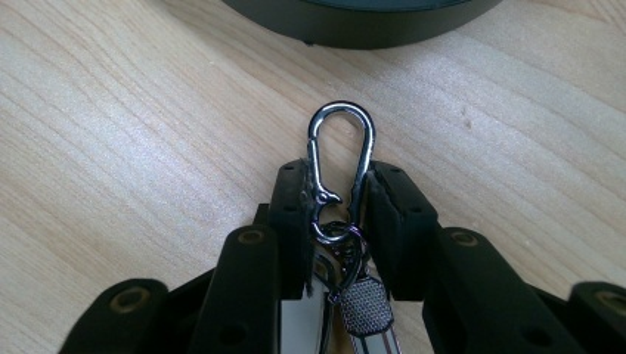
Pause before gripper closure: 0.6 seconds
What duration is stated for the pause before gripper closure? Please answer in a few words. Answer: 0.6 seconds
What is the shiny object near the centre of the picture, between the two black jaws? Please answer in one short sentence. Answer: It is a silver metal carabiner.
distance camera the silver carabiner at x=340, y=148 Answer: Around 109 mm.
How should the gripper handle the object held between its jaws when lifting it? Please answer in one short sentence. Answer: It should keep a firm grip and lift slowly so that the attached items do not snag or swing.
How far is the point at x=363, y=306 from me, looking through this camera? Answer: It's roughly 84 mm from the lens.
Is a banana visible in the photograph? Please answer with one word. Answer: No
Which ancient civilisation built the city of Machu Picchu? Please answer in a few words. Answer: The Inca civilisation
